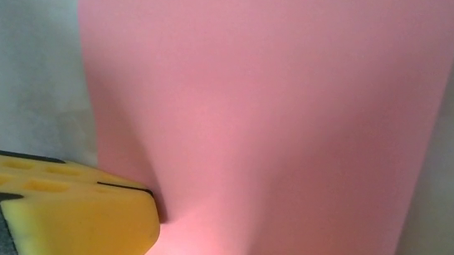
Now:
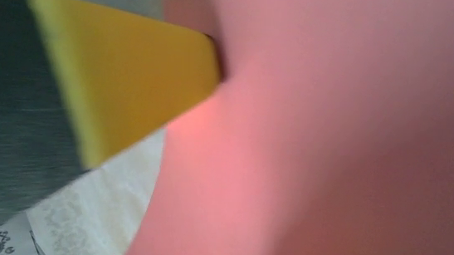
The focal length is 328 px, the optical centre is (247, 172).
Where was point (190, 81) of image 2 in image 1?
[134, 235]
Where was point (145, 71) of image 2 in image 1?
[99, 244]
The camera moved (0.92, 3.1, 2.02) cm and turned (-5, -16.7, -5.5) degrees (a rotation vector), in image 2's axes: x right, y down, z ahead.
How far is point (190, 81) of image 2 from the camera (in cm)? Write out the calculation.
Match in image 1: (134, 235)
Lens distortion: small
Corrected for the turn = (134, 235) rotated by (5, 16.7, 5.5) degrees = (231, 197)
Shift in y = 197 - 81 = 116 px
Pixels from centre = 197 - 172 = 25 px
Depth = (focal length * move down - pixels from centre * move ahead) / shift = (328 * 3.1 - 25 * 2.02) / 116 = (1016.8 - 50.5) / 116 = 966.3 / 116 = 8.3 cm
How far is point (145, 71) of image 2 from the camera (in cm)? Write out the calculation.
Match in image 1: (99, 244)
Lens distortion: small
Corrected for the turn = (99, 244) rotated by (5, 16.7, 5.5) degrees = (200, 201)
Shift in y = 201 - 71 = 130 px
Pixels from centre = 201 - 172 = 29 px
Depth = (focal length * move down - pixels from centre * move ahead) / shift = (328 * 3.1 - 29 * 2.02) / 130 = (1016.8 - 58.58) / 130 = 958.22 / 130 = 7.4 cm
